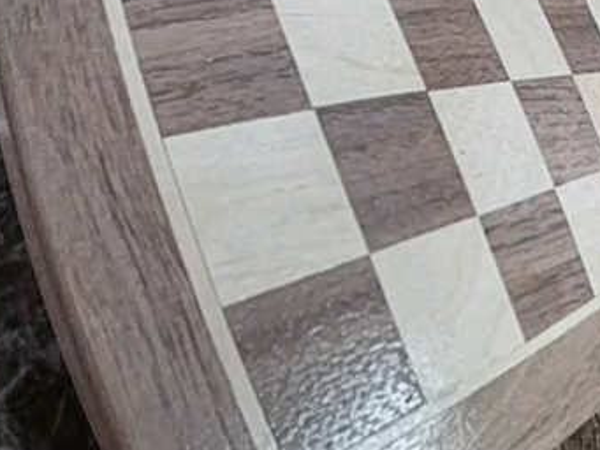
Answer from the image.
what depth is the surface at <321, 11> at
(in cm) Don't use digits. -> Thirteen centimetres
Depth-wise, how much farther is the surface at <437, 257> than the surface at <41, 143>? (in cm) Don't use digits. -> Three centimetres
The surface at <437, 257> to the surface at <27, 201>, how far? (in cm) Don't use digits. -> Eight centimetres
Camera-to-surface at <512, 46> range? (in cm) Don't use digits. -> Sixteen centimetres
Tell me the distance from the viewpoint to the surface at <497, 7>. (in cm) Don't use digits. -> Sixteen centimetres
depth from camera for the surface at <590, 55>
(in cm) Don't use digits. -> Eighteen centimetres
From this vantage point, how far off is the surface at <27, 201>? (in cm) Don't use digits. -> Ten centimetres
